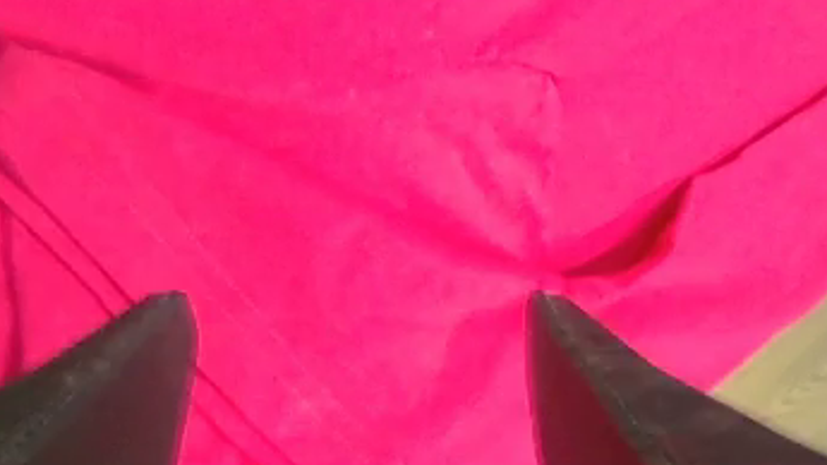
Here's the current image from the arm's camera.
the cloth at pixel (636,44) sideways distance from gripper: Right by 9.5 cm.
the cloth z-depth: 34.5 cm.
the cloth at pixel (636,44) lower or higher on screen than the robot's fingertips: Higher.
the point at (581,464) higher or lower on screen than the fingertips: Lower.
